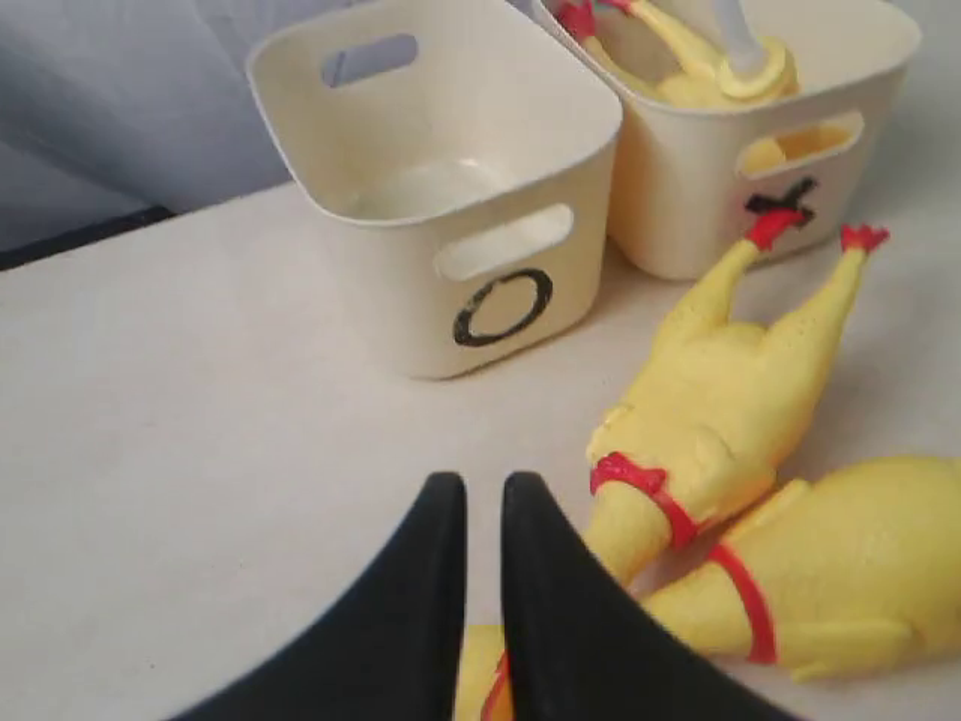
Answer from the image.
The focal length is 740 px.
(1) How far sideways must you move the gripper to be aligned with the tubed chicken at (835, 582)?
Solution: right by 5.5 inches
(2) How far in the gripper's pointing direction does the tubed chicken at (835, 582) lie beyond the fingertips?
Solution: 5.5 inches
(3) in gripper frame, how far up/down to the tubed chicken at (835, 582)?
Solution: down by 5.0 inches
